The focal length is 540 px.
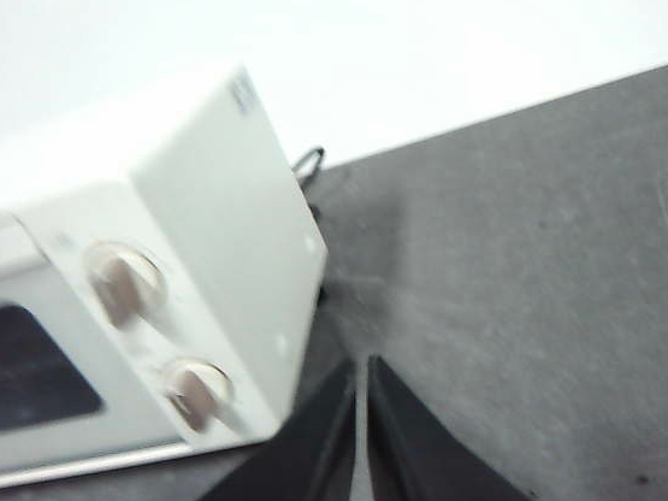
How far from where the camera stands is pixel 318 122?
0.72 m

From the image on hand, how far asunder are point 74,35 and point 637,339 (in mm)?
712

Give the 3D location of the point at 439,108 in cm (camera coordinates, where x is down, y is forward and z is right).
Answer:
(-18.4, 69.8, 13.8)

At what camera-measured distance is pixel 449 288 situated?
1.413 feet

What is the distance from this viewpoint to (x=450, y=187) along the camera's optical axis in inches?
22.75

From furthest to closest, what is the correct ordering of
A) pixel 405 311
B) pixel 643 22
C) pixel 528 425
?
1. pixel 643 22
2. pixel 405 311
3. pixel 528 425

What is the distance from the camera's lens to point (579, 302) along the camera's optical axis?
36.4 centimetres

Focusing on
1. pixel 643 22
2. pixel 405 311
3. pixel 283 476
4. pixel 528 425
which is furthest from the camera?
pixel 643 22

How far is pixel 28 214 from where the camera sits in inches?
10.30

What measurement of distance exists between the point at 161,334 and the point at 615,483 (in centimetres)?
23.7

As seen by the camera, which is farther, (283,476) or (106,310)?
(106,310)

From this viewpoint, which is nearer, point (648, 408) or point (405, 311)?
point (648, 408)

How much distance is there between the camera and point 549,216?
0.46 meters

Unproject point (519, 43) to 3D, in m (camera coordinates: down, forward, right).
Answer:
(-0.250, 0.646, 0.224)

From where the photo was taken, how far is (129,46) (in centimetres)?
69.8

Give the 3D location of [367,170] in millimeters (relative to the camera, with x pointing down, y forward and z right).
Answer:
(-104, 702, 44)

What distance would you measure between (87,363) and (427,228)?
1.055 feet

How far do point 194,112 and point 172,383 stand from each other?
6.01 inches

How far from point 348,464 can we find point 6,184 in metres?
0.28

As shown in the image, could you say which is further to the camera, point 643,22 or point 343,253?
point 643,22

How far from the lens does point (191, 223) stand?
11.07 inches

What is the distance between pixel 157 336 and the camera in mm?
292

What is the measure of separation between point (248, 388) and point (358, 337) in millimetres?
132
